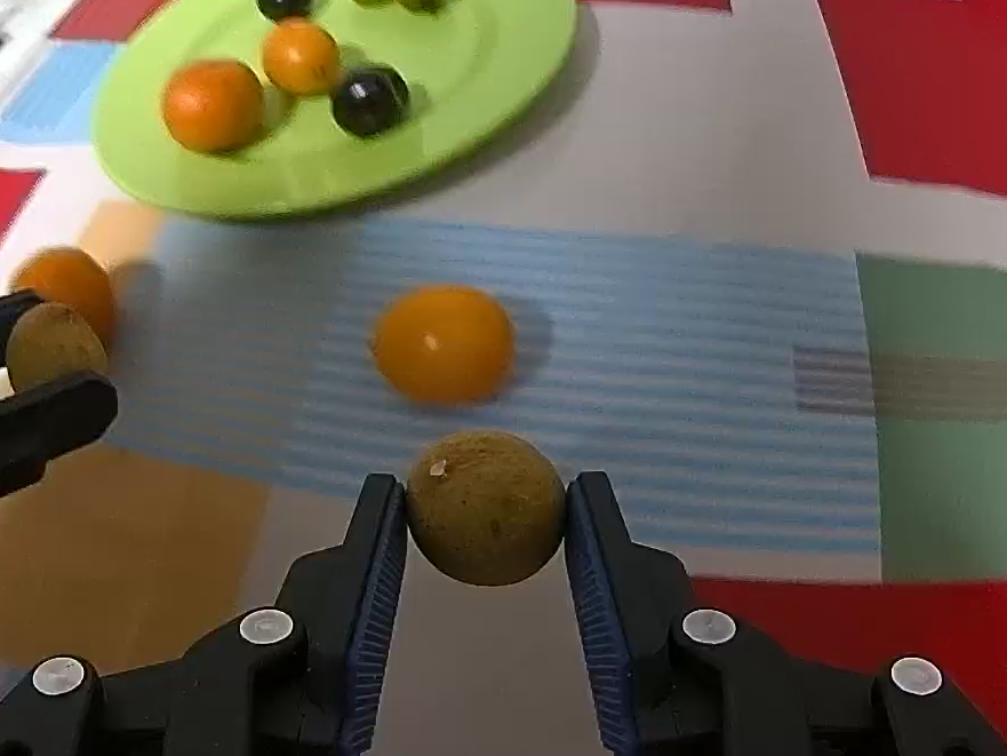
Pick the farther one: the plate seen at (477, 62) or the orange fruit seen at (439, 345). The plate.
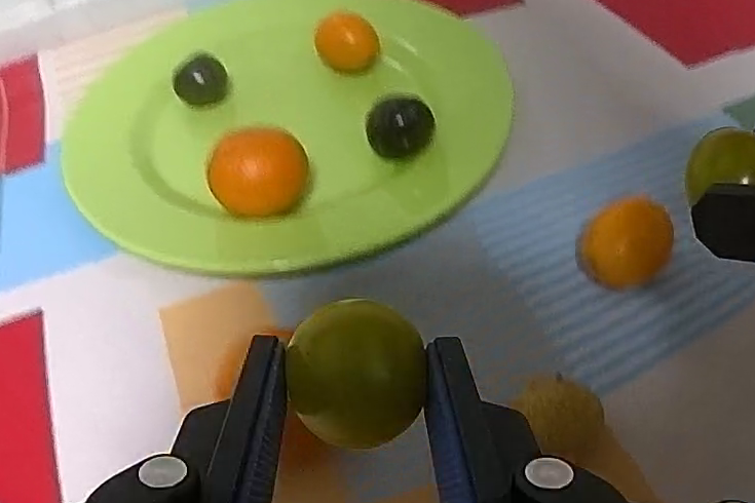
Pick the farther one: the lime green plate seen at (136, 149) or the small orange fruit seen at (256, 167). The lime green plate.
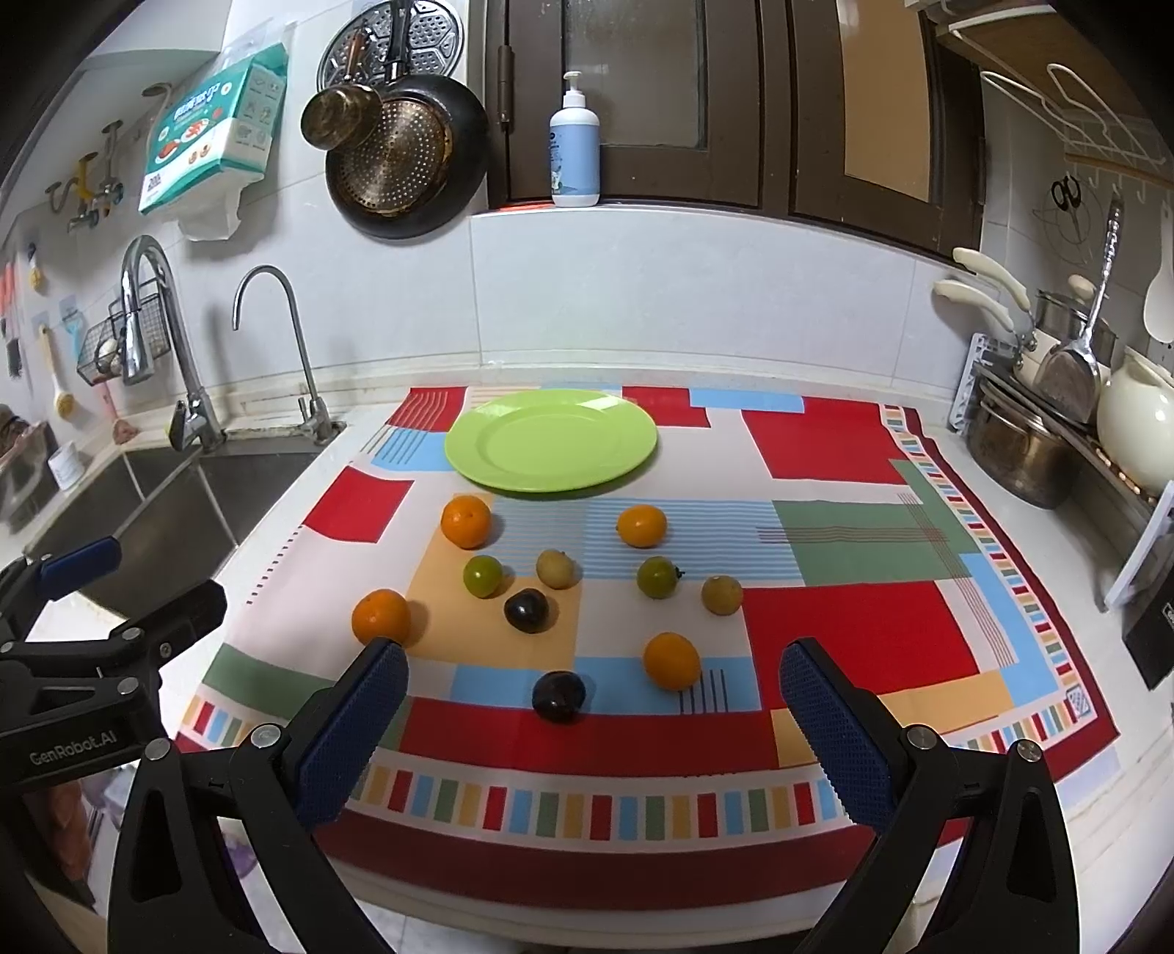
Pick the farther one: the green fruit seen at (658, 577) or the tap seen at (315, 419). The tap.
